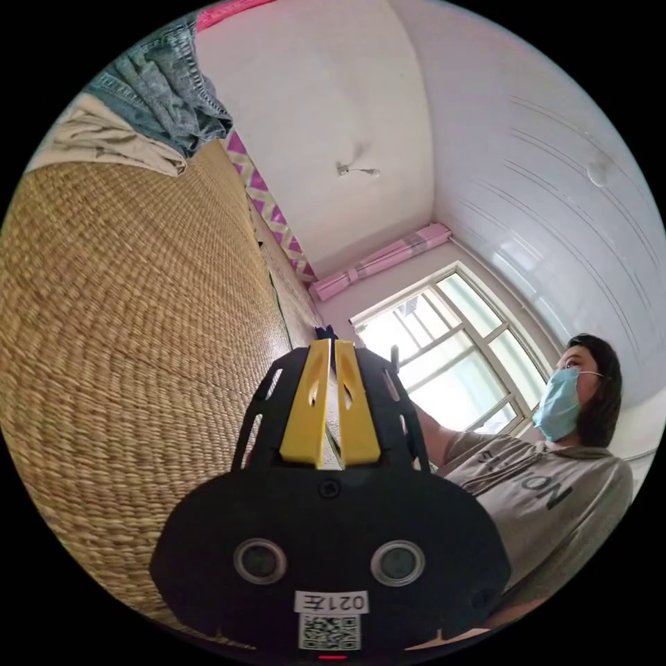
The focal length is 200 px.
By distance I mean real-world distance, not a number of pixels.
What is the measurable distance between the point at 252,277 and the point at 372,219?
9.552ft

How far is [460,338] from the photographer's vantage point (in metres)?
2.579

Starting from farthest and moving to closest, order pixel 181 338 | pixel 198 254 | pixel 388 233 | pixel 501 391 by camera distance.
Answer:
pixel 388 233
pixel 501 391
pixel 198 254
pixel 181 338

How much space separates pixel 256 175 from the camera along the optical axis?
1614 millimetres

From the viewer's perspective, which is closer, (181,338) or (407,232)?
(181,338)

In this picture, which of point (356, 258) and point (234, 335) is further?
point (356, 258)

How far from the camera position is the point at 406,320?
9.706 ft

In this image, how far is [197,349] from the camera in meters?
0.182

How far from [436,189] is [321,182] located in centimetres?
209.1

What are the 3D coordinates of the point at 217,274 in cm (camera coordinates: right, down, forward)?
(-20.2, -11.3, 29.2)

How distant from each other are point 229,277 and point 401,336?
9.048ft

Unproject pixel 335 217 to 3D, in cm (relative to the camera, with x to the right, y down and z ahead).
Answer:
(0.8, -173.5, 247.6)

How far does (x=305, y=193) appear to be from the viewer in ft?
6.700

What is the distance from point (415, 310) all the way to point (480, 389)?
1.571 metres

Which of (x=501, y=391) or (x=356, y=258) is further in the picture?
(x=356, y=258)

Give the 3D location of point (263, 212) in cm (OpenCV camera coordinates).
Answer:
(-86.4, -155.1, 201.1)

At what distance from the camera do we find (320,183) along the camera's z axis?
199.4 centimetres

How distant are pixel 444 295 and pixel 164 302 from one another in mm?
3382

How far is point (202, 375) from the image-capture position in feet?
0.567

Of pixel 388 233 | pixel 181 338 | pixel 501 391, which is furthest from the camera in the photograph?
pixel 388 233

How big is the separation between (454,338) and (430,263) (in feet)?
4.343

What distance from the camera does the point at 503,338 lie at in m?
2.371

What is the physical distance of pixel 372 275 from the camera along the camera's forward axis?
310.9cm
